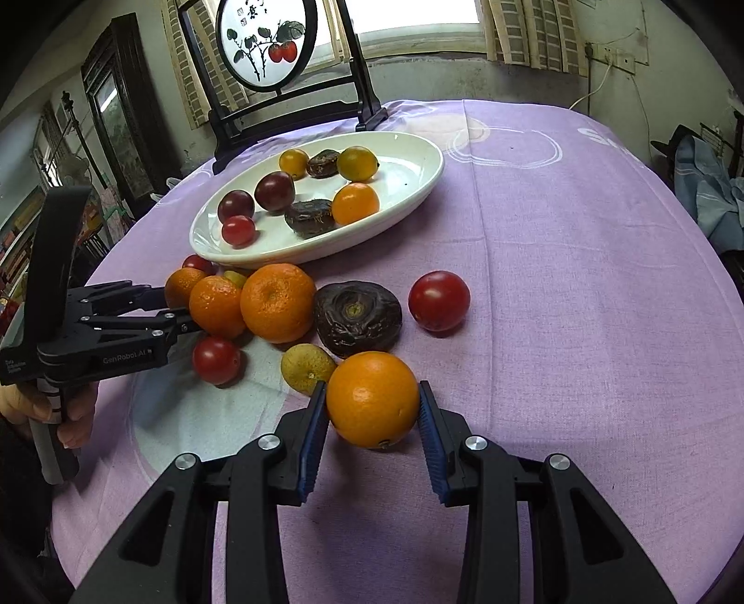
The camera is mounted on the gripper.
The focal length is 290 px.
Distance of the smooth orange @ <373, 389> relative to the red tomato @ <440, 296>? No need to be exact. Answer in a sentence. Taking depth into account, the red tomato @ <440, 296> and the smooth orange @ <373, 389> are 6 cm apart.
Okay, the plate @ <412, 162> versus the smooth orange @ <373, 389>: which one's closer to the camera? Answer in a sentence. Of the plate @ <412, 162> and the smooth orange @ <373, 389>, the camera is closer to the smooth orange.
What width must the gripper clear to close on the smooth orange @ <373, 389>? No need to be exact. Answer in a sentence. The width across the smooth orange @ <373, 389> works out to 4 cm.
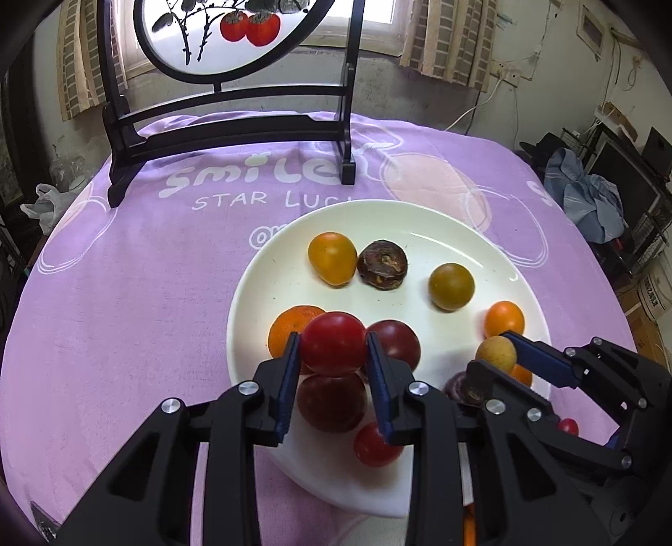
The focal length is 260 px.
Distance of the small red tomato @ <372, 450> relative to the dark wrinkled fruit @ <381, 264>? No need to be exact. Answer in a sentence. Taking depth into account, the dark wrinkled fruit @ <381, 264> and the small red tomato @ <372, 450> are 14 cm apart.
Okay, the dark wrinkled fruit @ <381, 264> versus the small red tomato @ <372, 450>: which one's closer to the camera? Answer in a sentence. Of the dark wrinkled fruit @ <381, 264> and the small red tomato @ <372, 450>, the camera is closer to the small red tomato.
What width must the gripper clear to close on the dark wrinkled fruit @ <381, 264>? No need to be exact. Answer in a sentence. The width across the dark wrinkled fruit @ <381, 264> works out to 4 cm.
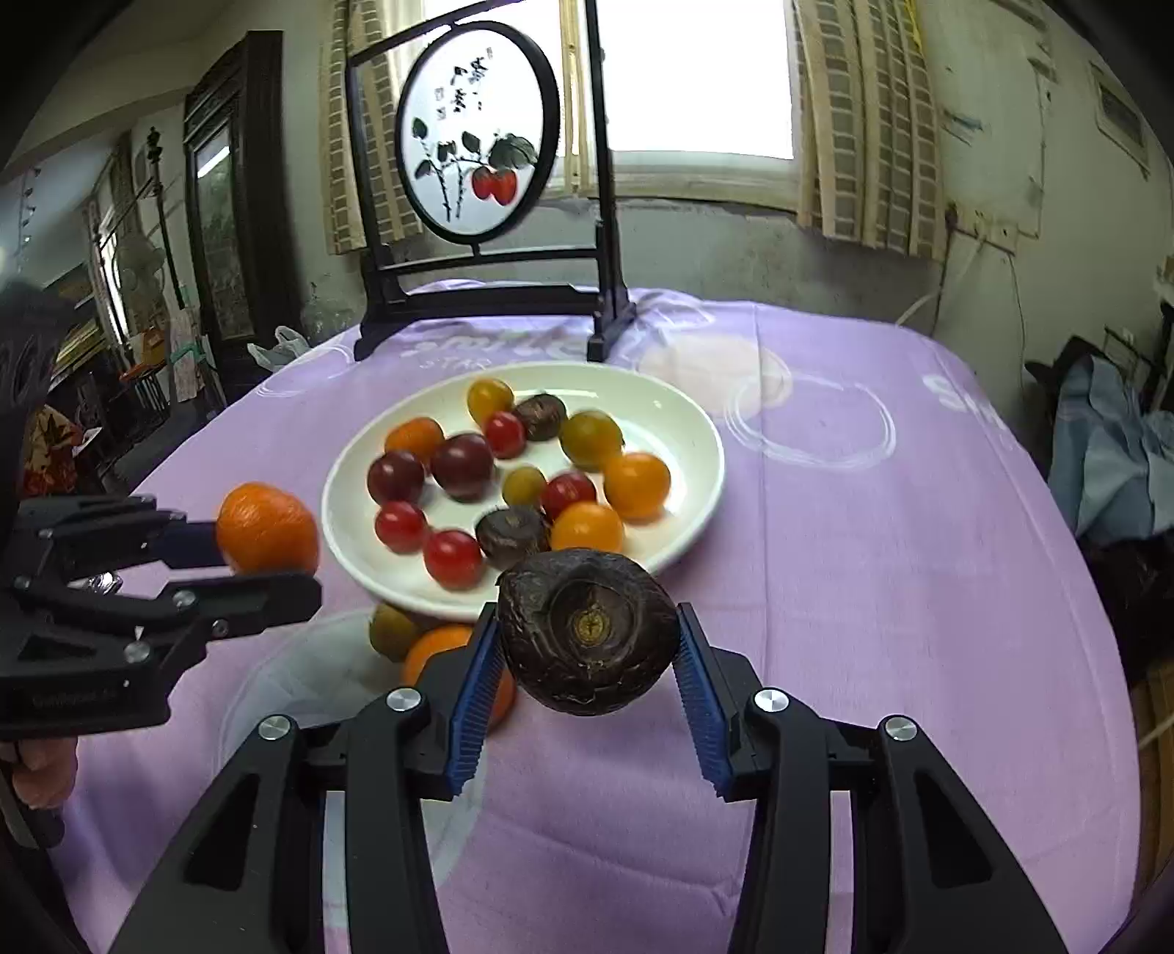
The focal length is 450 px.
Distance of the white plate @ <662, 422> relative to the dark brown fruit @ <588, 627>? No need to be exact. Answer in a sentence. Taking depth into account, the dark brown fruit @ <588, 627> and the white plate @ <662, 422> are 24 cm apart.
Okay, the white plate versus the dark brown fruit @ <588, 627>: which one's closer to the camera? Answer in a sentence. Of the white plate and the dark brown fruit @ <588, 627>, the camera is closer to the dark brown fruit.
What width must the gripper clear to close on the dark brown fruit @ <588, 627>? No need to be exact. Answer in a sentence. The width across the dark brown fruit @ <588, 627> works out to 4 cm.
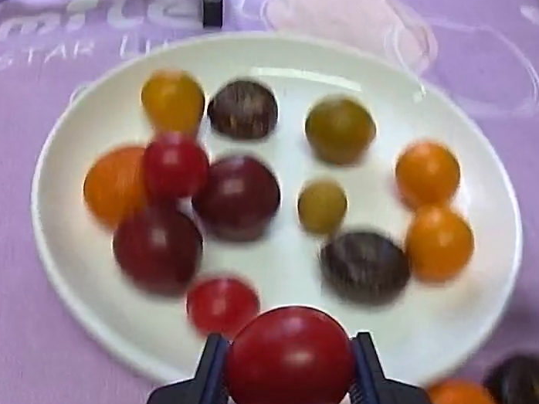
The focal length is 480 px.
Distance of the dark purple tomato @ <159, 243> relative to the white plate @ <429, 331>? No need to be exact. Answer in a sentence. Taking depth into account, the white plate @ <429, 331> and the dark purple tomato @ <159, 243> are 13 cm apart.
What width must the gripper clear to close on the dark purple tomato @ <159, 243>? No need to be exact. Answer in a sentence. The width across the dark purple tomato @ <159, 243> works out to 4 cm.
